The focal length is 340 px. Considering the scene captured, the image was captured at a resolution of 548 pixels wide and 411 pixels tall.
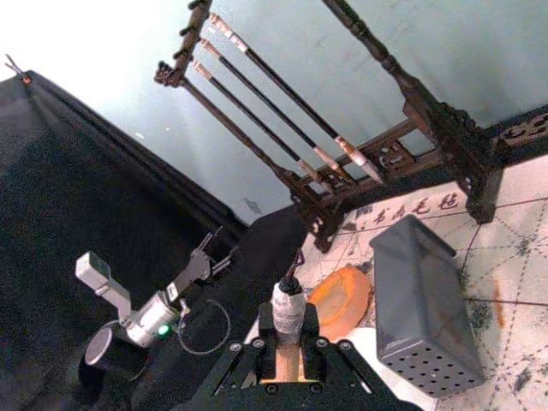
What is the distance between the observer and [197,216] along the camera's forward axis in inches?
44.09

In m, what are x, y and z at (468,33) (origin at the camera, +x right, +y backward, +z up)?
(0.203, -0.344, 0.177)

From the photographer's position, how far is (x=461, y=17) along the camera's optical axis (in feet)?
1.103

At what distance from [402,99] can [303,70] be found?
15.1 cm

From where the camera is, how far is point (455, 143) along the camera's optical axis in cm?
31.0

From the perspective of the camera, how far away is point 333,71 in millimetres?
475

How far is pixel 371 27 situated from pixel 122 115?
83.1 cm

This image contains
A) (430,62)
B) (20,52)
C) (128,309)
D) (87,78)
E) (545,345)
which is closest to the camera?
(545,345)

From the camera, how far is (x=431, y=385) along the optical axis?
0.731ft

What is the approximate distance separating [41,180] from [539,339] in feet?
3.807

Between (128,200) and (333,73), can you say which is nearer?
(333,73)

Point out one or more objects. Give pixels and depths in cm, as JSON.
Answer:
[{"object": "tan handle", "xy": [288, 301], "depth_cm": 13.3}]

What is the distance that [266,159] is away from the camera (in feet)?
1.660

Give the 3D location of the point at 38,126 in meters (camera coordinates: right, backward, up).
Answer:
(-0.713, -1.018, 0.242)

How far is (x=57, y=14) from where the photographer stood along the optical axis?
2.438 ft

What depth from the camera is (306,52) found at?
1.549 ft

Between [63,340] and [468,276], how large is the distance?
1017mm

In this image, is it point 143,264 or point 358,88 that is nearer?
point 358,88
